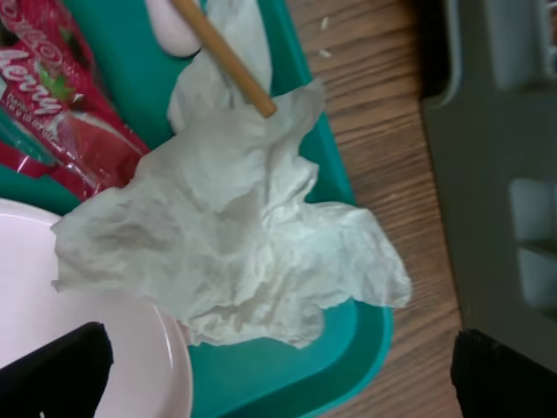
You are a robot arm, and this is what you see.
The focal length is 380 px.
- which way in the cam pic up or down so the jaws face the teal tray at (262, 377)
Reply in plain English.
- In my own camera frame, to point at the teal tray I have to go down.
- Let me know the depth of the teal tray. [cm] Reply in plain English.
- The camera sees the teal tray at a depth of 21.6 centimeters.
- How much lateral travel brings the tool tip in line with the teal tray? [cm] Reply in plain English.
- Laterally, the teal tray lies away from the gripper tips by 1.1 centimeters left.
